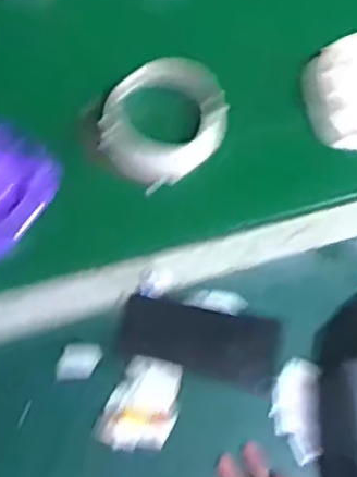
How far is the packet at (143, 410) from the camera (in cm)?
67.4
